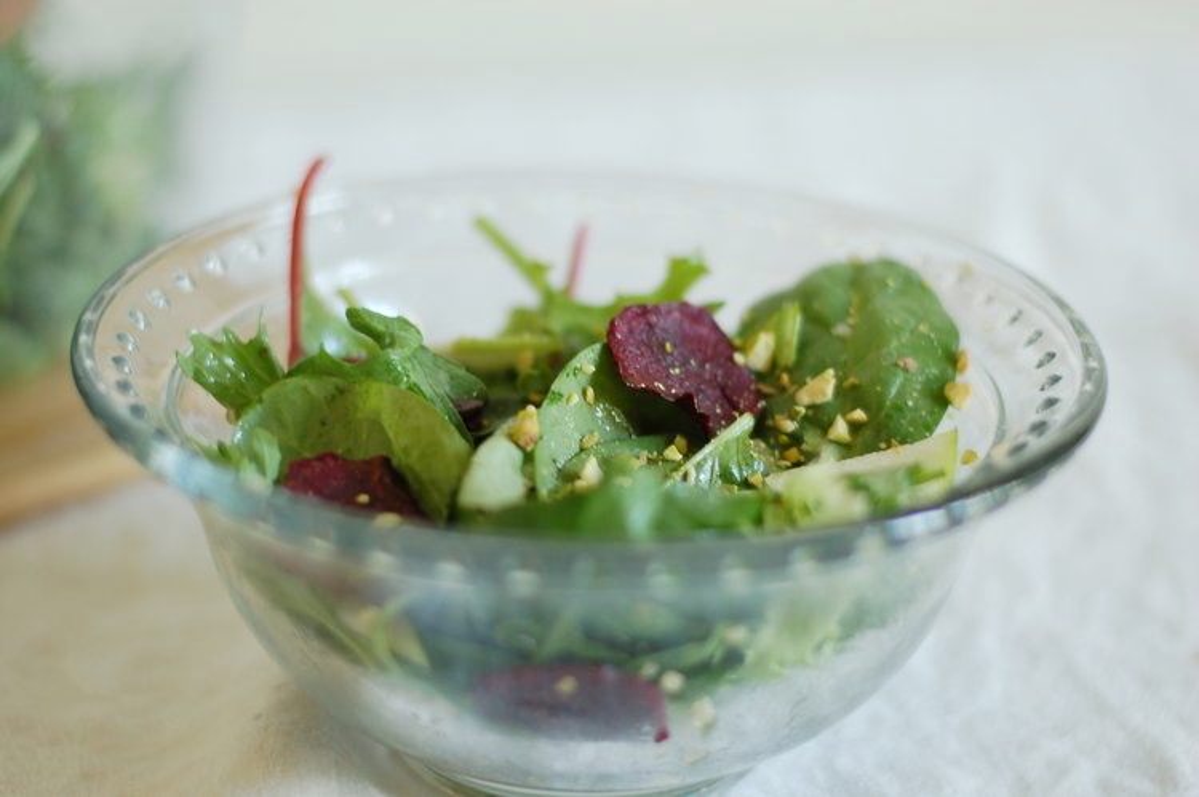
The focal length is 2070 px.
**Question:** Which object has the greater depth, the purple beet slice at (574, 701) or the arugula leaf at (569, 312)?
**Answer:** the arugula leaf

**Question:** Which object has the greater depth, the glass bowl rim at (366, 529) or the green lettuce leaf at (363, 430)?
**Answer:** the green lettuce leaf

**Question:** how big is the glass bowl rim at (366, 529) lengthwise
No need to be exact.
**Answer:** 20 cm

